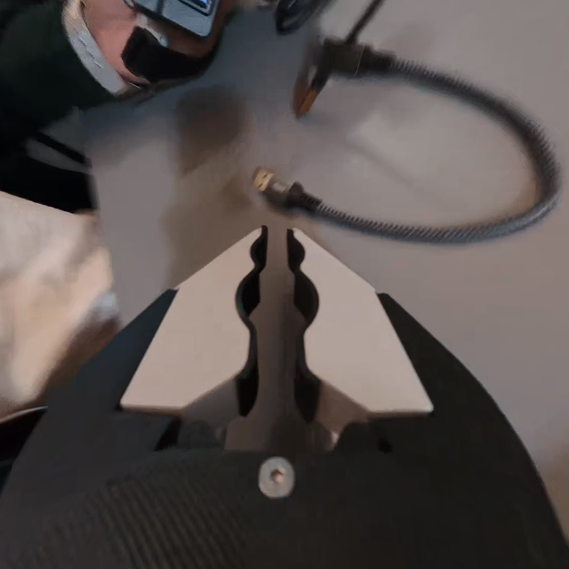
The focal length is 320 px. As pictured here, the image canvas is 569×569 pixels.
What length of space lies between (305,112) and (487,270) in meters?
0.14

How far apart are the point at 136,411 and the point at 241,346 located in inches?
1.00

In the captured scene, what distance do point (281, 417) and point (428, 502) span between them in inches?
4.55

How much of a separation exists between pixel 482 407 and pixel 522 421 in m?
0.08

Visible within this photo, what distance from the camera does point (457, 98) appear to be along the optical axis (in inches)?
6.23

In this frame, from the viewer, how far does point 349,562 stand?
0.04 m

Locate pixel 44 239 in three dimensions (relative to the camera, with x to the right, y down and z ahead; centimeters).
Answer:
(-20.0, -3.9, 25.6)

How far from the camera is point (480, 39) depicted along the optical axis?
0.522 feet

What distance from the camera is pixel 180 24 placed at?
143 millimetres

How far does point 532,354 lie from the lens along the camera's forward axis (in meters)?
0.13

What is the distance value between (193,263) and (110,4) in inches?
7.05

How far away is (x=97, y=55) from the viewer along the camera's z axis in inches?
8.53

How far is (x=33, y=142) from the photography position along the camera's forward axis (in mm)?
752

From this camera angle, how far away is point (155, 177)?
0.779ft

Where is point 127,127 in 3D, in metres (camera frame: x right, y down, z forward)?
(-0.142, -0.142, 0.268)

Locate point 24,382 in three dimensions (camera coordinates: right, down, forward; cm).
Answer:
(-16.5, 6.0, 20.3)

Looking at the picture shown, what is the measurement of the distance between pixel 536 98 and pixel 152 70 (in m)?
0.22

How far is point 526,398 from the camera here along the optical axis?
126 mm
